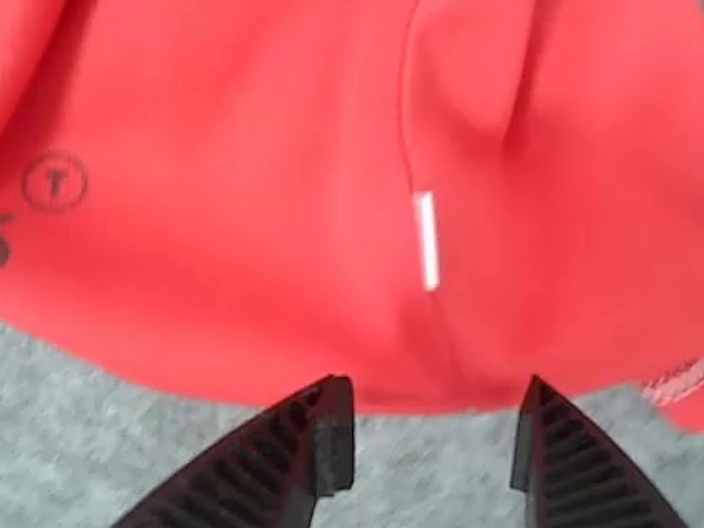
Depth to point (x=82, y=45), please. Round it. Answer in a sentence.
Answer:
Point (x=82, y=45) has a depth from the camera of 16 cm.
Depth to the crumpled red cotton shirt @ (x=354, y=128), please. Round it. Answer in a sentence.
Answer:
The crumpled red cotton shirt @ (x=354, y=128) has a depth from the camera of 16 cm.
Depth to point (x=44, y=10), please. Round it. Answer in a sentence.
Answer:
Point (x=44, y=10) has a depth from the camera of 15 cm.
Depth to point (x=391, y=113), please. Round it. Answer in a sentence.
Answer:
Point (x=391, y=113) has a depth from the camera of 16 cm.
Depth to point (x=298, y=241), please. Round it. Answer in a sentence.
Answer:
Point (x=298, y=241) has a depth from the camera of 16 cm.
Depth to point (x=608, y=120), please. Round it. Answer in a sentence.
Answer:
Point (x=608, y=120) has a depth from the camera of 15 cm.
